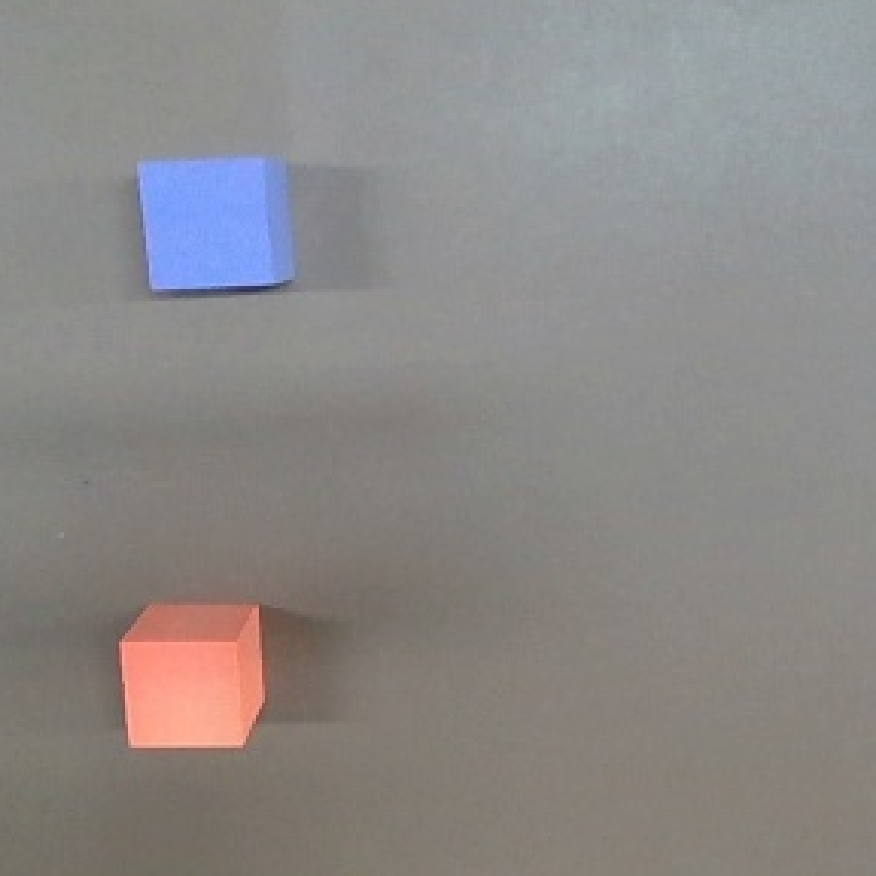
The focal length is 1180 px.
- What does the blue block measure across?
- The blue block: about 6.8 cm.
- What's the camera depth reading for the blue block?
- Approximately 55.7 cm.
